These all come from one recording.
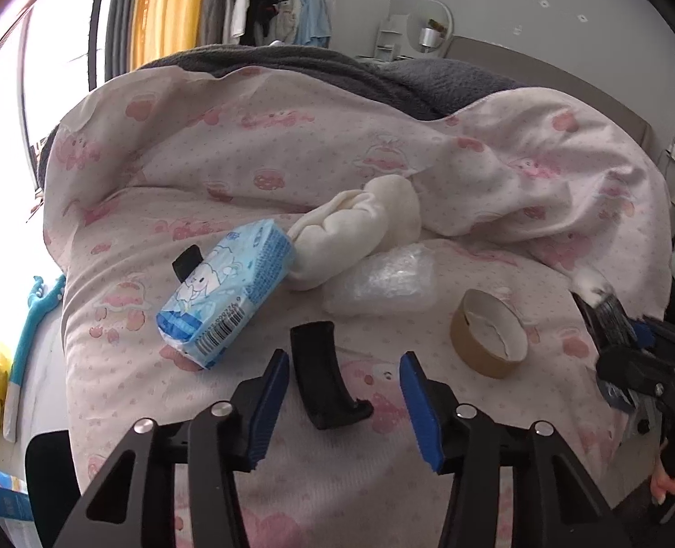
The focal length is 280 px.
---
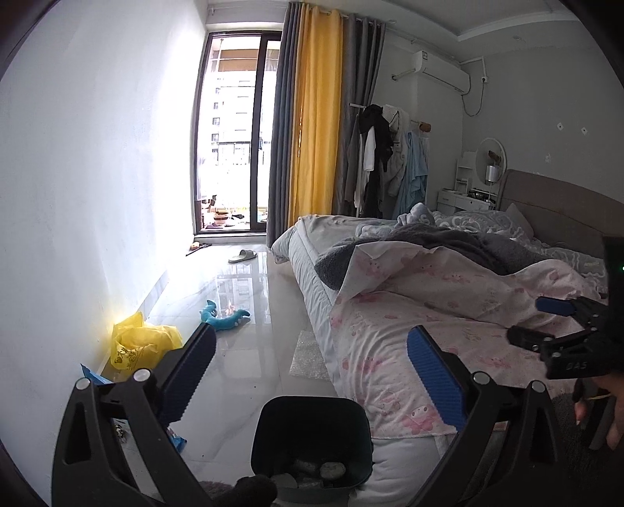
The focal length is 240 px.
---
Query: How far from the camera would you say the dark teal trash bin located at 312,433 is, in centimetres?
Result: The photo places the dark teal trash bin located at 312,433 at a depth of 48.7 cm.
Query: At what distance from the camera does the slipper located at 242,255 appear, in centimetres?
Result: The slipper located at 242,255 lies at roughly 192.0 cm from the camera.
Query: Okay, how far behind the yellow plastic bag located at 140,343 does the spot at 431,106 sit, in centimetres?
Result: Compared with the yellow plastic bag located at 140,343, the spot at 431,106 is farther from the lens by 139.1 cm.
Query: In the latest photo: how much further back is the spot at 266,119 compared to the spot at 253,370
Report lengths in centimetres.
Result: The extra depth of the spot at 266,119 over the spot at 253,370 is 121.3 cm.
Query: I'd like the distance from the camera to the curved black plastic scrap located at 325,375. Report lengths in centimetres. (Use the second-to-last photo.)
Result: The z-distance from the camera to the curved black plastic scrap located at 325,375 is 11.3 cm.
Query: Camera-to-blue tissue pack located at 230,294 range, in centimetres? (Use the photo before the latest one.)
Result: The blue tissue pack located at 230,294 lies at roughly 11.1 cm from the camera.
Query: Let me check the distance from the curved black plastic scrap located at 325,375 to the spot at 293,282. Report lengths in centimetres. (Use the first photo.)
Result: A string stretched from the curved black plastic scrap located at 325,375 to the spot at 293,282 would measure 5.4 cm.
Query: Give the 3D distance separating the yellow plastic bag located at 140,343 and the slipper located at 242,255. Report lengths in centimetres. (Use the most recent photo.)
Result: The Euclidean distance from the yellow plastic bag located at 140,343 to the slipper located at 242,255 measures 127.5 cm.
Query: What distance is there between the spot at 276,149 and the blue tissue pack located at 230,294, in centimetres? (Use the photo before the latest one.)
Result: As the crow flies, the spot at 276,149 to the blue tissue pack located at 230,294 is 17.2 cm.
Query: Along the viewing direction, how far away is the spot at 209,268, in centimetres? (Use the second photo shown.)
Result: The estimated depth of the spot at 209,268 from the camera is 170.5 cm.
